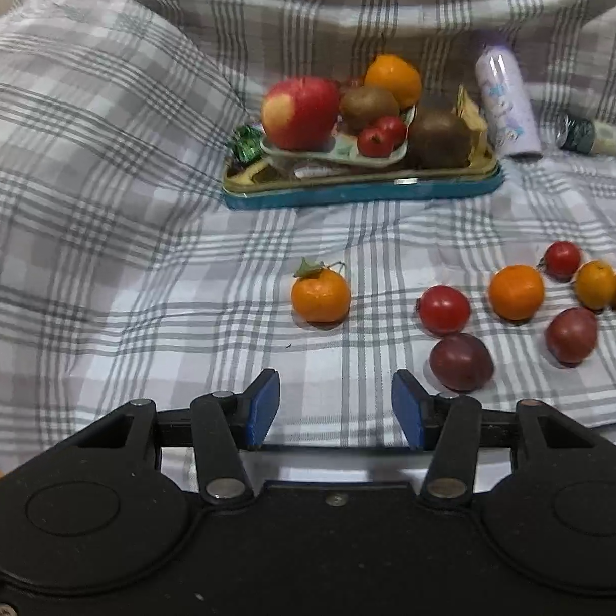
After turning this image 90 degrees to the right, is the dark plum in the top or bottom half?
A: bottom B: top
A: bottom
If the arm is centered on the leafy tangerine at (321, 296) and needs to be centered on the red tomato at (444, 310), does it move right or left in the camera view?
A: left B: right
B: right
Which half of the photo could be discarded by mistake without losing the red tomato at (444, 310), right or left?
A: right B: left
B: left
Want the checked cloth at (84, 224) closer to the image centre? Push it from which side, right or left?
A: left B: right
A: left
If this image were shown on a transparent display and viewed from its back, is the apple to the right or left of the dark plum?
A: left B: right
B: right
